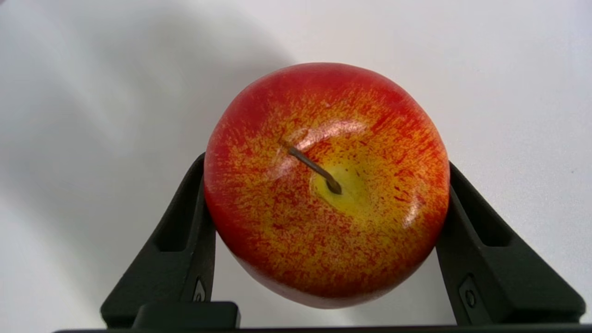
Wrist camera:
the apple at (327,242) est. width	7.0 cm
